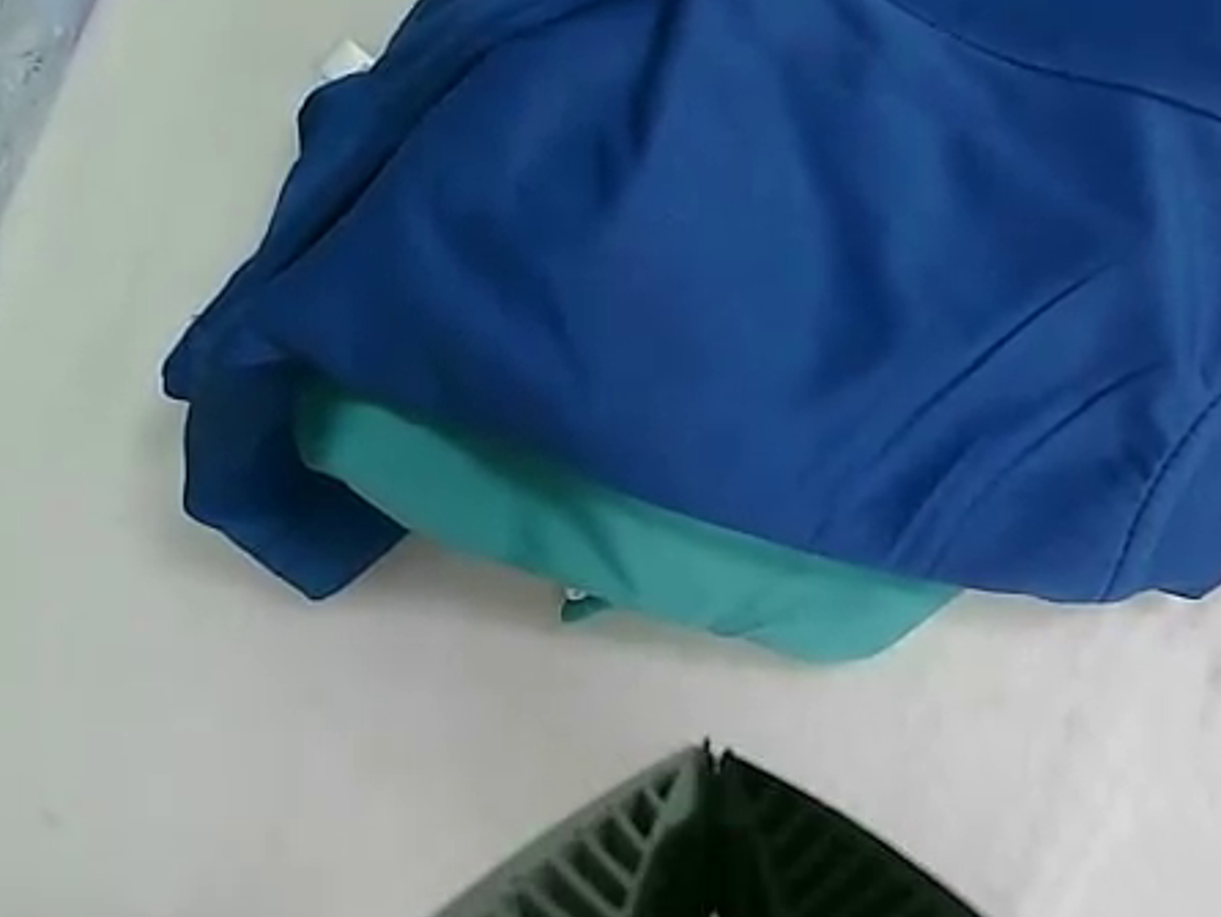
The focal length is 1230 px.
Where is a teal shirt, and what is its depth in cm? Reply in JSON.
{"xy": [652, 559], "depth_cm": 27.3}
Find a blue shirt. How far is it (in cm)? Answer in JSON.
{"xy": [814, 258], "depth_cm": 26.0}
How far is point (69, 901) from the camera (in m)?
0.336
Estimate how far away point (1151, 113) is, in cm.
26.1
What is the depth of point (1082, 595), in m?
0.268
